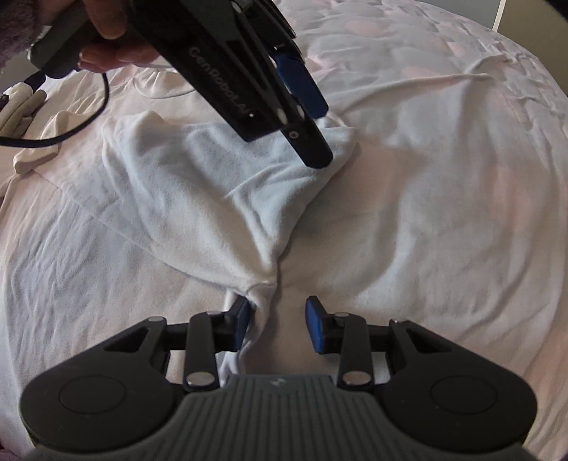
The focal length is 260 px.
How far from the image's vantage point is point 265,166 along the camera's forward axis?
0.671 feet

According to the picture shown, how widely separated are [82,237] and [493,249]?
36.2 cm

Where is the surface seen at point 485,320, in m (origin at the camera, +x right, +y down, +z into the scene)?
(0.149, 0.059, 0.144)

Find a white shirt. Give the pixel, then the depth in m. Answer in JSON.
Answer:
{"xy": [212, 184], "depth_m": 0.207}

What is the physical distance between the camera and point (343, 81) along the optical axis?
0.250m

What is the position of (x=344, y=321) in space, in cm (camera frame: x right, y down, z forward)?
(2.5, 3.1, 9.6)

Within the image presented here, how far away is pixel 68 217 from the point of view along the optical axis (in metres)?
0.217

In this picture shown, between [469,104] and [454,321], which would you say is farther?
[469,104]

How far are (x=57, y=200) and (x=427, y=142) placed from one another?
1.308ft

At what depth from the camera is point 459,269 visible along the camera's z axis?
0.161 meters

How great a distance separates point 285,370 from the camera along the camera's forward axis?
0.150 meters

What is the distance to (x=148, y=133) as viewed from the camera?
0.235 meters

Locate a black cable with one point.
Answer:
[72, 132]

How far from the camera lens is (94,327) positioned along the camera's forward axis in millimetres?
170

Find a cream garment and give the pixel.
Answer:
(37, 155)

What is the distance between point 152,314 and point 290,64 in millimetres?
197

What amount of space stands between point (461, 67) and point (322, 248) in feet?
1.198

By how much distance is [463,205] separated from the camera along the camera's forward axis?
0.587 feet

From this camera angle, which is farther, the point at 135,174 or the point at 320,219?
the point at 135,174

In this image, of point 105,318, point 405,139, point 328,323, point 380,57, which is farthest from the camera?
point 380,57
